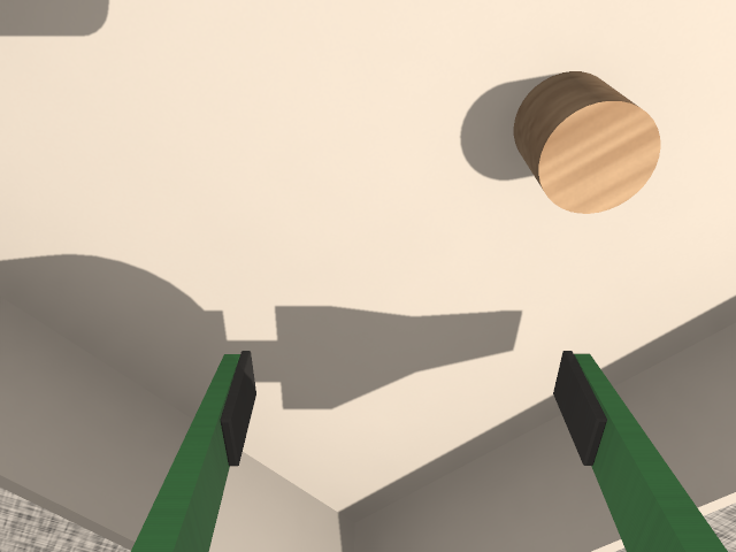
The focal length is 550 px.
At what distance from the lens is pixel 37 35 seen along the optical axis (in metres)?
0.112

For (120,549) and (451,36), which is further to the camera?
(120,549)

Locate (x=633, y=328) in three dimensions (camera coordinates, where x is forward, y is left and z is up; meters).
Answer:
(0.156, -0.075, -0.015)

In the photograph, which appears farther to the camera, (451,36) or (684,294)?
(684,294)

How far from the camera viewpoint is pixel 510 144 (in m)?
0.125

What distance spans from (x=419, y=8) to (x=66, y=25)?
0.072 metres

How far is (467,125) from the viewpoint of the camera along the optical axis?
0.123 metres

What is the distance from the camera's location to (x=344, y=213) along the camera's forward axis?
135mm

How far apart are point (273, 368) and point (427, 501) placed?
0.248 ft

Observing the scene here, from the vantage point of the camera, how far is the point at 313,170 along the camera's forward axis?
129 mm

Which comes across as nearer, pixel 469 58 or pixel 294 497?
pixel 469 58

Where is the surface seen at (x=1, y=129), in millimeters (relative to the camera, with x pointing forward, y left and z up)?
(123, 83, 33)

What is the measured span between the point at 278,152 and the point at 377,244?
0.111 feet

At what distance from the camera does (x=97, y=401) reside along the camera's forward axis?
15.4cm

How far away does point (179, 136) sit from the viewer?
0.408 feet

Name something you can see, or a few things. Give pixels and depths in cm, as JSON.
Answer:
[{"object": "tray", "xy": [355, 263], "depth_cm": 14.3}, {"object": "cylinder", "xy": [585, 142], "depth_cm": 10.3}]

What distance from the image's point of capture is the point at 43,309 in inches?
5.98
